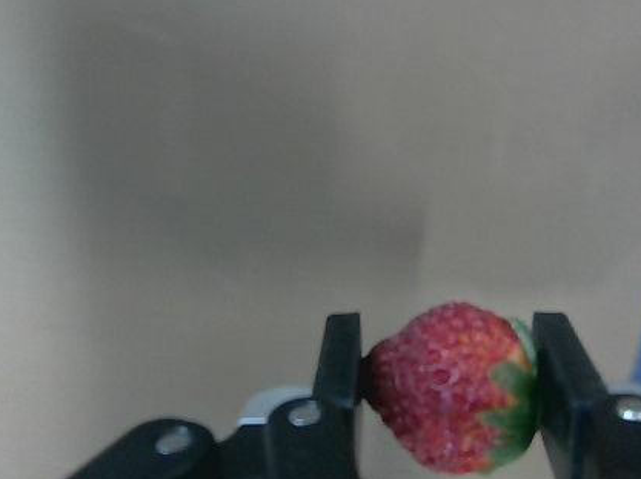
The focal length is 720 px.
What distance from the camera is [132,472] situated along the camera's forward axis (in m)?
0.103

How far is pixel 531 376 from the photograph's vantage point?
0.138m

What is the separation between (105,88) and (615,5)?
0.103 meters

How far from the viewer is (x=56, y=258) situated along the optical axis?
0.558 ft

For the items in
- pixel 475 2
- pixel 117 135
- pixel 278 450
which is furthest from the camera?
pixel 117 135

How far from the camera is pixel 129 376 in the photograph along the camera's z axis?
0.604 ft

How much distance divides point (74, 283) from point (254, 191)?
4.9 centimetres

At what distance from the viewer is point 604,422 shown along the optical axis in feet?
0.349

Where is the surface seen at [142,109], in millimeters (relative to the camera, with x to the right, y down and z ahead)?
(-37, -27, 151)

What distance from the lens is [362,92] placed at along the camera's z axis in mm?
145

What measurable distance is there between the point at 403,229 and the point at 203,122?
1.90 inches

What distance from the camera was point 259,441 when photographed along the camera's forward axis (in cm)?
11.1

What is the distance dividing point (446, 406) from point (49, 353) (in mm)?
101

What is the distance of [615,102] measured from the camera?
0.460 ft

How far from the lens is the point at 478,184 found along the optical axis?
152 mm

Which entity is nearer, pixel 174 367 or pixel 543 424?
pixel 543 424

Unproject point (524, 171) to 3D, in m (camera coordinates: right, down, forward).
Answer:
(0.043, -0.014, 0.149)

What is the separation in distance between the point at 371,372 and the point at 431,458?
20 mm

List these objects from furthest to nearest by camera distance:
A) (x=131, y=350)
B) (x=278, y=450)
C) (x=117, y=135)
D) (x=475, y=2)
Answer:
(x=131, y=350)
(x=117, y=135)
(x=475, y=2)
(x=278, y=450)

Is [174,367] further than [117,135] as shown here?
Yes

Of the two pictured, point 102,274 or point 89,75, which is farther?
point 102,274

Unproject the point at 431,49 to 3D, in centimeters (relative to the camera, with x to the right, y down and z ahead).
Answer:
(2.2, -3.8, 13.9)

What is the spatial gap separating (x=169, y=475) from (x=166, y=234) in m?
0.071
